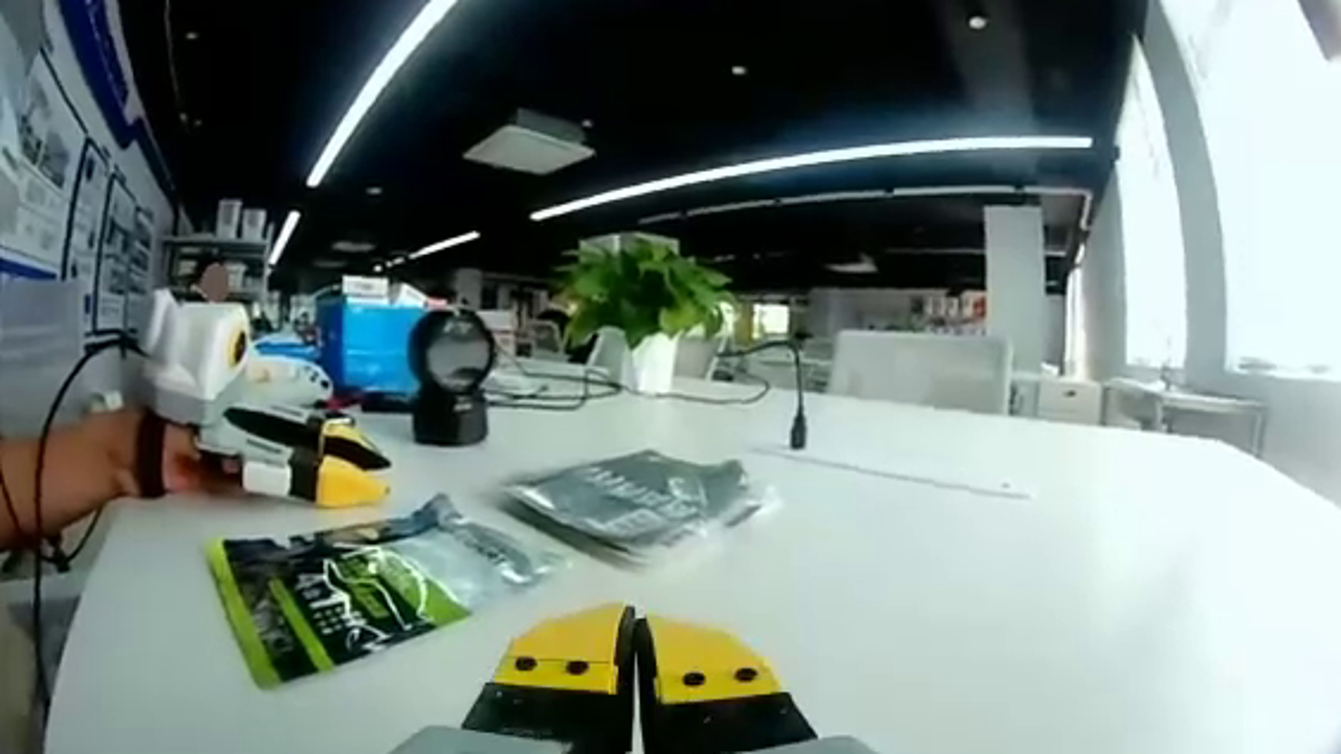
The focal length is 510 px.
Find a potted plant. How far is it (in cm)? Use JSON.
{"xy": [636, 286], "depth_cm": 96.8}
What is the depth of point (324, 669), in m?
0.122
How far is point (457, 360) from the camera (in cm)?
47.6
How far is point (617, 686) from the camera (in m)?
0.073
